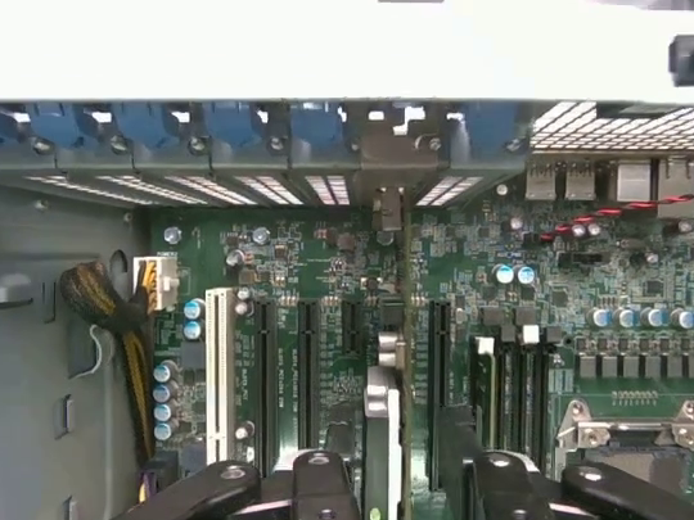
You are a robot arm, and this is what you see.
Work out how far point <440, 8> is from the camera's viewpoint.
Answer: 8.7 cm.
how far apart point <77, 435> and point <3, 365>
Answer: 5.3 cm.
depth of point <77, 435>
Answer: 19.4 cm.
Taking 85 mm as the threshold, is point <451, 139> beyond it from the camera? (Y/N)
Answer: Y.
